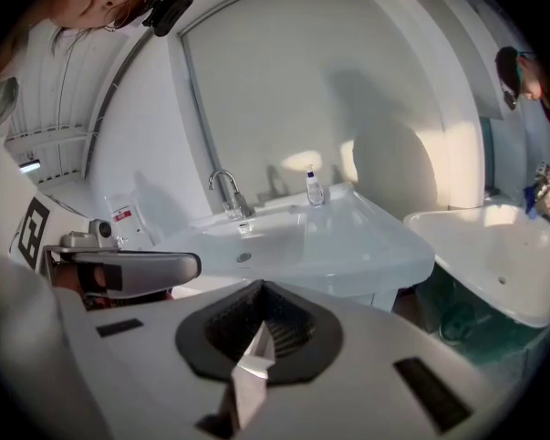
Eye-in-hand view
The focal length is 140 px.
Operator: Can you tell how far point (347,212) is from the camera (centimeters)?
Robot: 39.8
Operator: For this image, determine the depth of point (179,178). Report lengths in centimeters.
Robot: 74.2
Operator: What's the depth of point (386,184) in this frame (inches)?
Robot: 24.4
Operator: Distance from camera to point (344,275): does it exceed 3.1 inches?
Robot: yep
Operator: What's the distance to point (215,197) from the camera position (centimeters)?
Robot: 80.3
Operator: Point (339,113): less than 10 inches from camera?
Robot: nope
